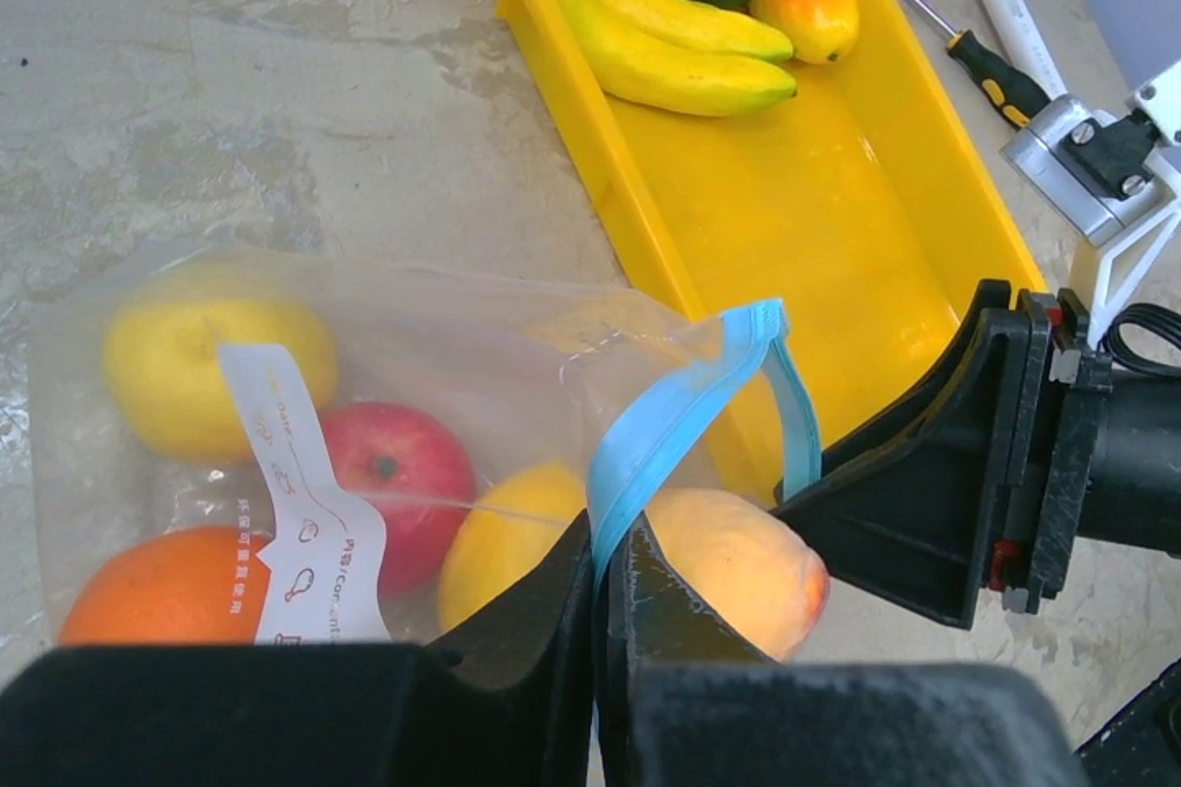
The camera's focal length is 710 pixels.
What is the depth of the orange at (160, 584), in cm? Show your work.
Real size ≈ 6.1 cm
Opposite edges: (85, 585), (267, 583)
Size in pixels = √((267 − 85)² + (585 − 583)²) = 182 px
Depth = focal length × real size / size in pixels = 710 × 6.1 / 182 = 23.8 cm
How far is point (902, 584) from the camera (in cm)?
23.8
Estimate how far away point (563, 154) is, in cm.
39.7
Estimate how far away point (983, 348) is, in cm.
20.0
